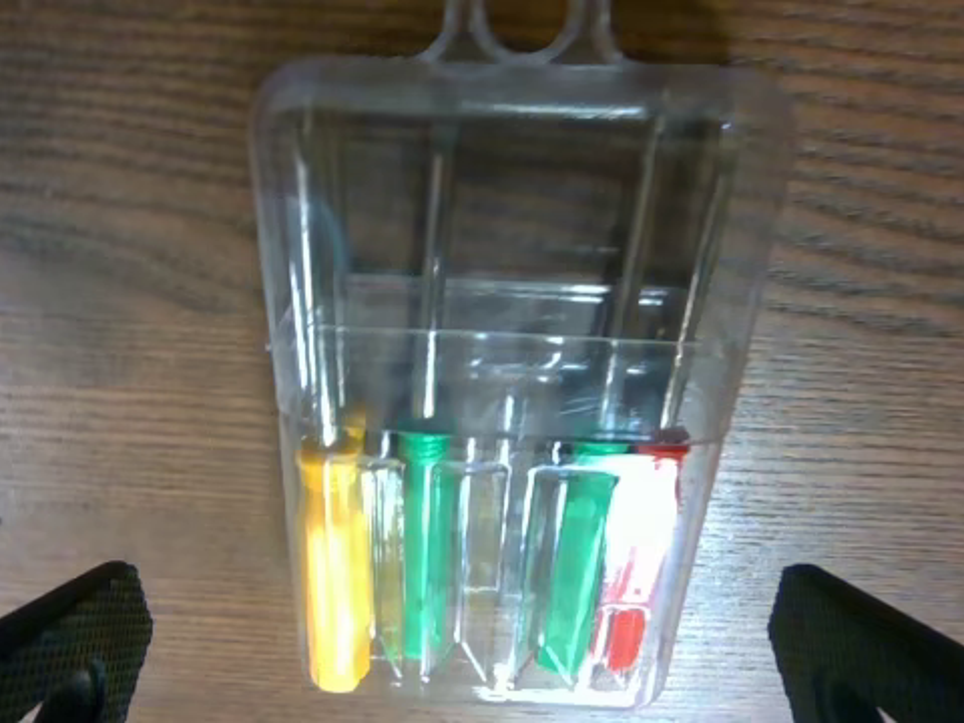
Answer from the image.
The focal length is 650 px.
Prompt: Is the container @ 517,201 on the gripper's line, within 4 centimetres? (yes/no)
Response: No

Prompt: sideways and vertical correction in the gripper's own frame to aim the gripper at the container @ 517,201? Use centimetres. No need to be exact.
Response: Right 1 centimetre, up 5 centimetres

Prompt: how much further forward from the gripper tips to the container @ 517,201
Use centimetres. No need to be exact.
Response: 4 centimetres

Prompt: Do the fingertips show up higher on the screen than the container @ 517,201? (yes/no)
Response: No

